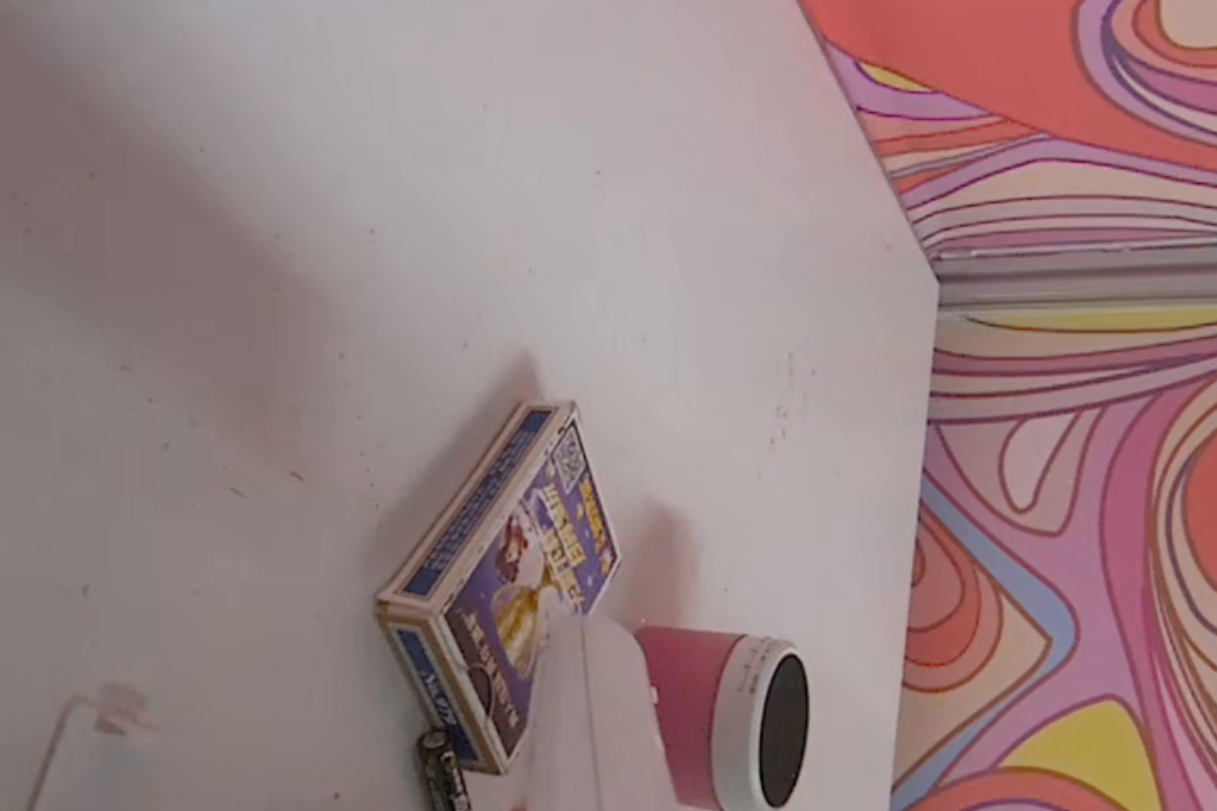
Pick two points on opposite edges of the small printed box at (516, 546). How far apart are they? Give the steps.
Actual size ~ 9.0 cm
Endpoints: (427, 710), (578, 434)
Size in pixels = sqrt((578 - 427)**2 + (710 - 434)**2) = 315 px
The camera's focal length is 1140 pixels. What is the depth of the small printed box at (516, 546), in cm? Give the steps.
Depth = focal length * actual size / size in pixels = 1140 * 9.0 / 315 = 32.6 cm
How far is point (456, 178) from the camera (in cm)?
31.3
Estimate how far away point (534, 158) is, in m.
0.35
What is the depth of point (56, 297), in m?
0.21
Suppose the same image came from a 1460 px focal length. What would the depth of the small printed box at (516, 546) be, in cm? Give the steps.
Depth = focal length * actual size / size in pixels = 1460 * 9.0 / 315 = 41.7 cm
